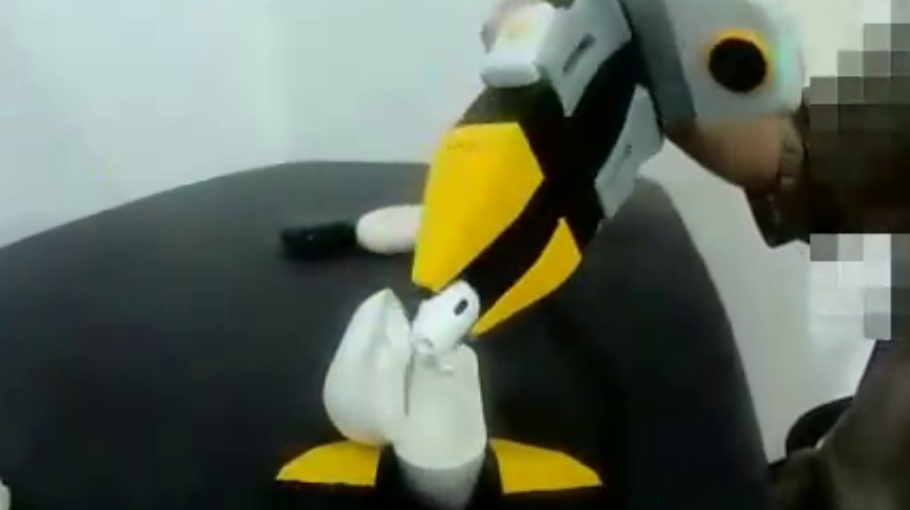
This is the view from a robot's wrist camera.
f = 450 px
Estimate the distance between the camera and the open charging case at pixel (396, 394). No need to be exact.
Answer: 10 centimeters.
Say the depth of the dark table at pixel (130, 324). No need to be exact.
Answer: 21 centimeters.
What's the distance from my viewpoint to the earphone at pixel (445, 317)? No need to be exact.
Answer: 12 centimeters.
